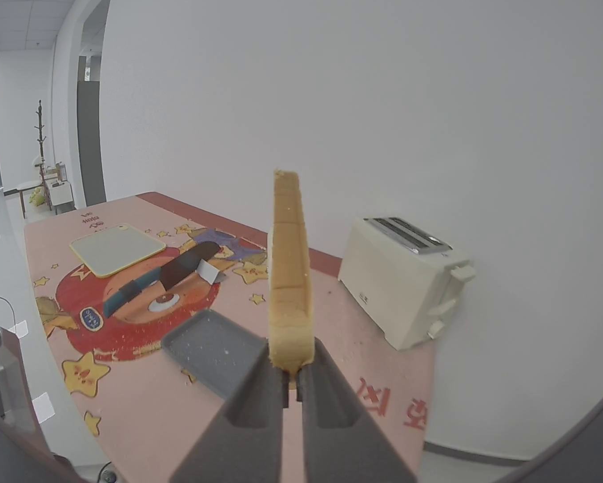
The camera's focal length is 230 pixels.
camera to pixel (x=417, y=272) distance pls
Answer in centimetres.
Approximately 32.0 cm

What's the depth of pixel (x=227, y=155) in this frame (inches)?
Approximately 27.3 in

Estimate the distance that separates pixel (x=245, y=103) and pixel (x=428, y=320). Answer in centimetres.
Approximately 70.0 cm

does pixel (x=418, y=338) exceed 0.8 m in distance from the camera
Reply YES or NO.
NO

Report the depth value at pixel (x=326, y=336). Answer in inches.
Approximately 14.8 in

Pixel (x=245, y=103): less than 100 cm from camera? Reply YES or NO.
YES

